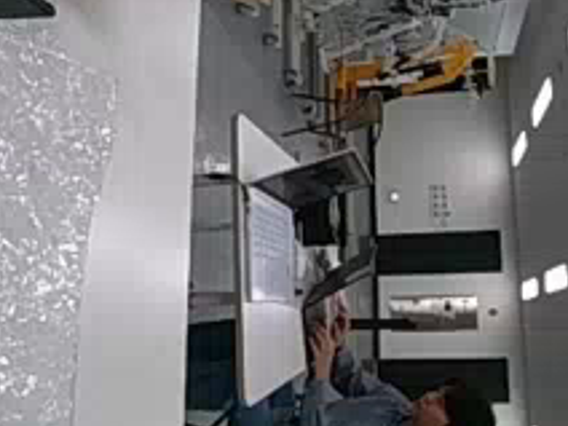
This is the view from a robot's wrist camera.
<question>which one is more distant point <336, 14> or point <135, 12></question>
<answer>point <336, 14></answer>
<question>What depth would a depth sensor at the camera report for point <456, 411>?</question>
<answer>approx. 1.7 meters</answer>
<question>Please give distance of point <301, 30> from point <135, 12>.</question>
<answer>approx. 4.5 meters</answer>
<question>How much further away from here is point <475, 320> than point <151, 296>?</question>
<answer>approx. 7.1 meters</answer>
